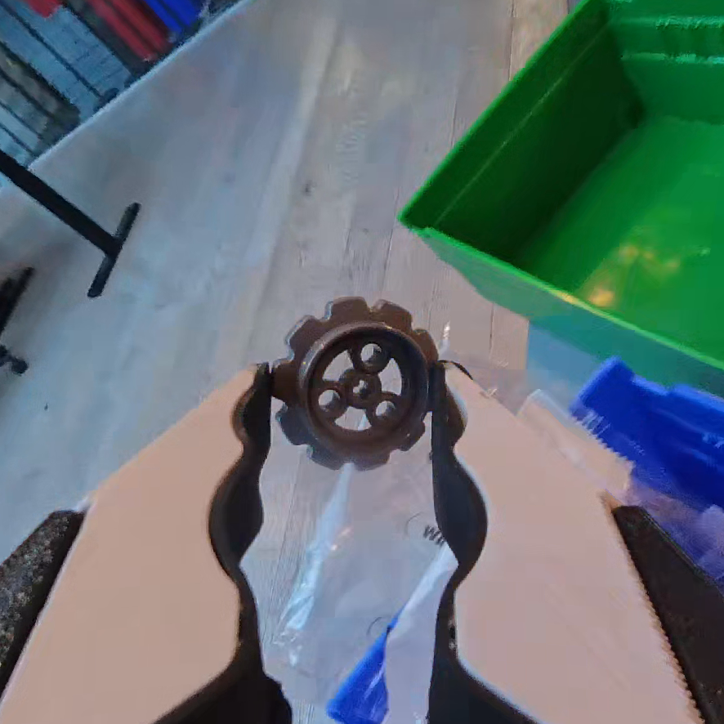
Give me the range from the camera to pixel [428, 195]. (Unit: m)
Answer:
0.472 meters
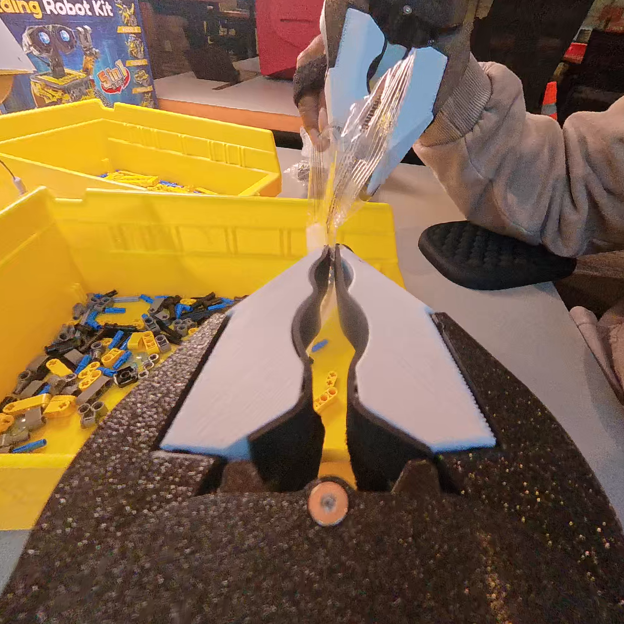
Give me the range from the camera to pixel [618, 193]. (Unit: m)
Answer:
0.298 meters
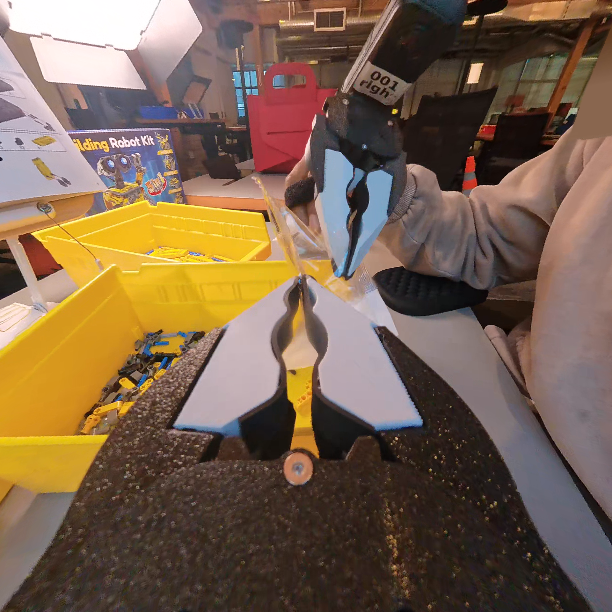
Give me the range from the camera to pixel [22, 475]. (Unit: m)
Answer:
0.171 meters
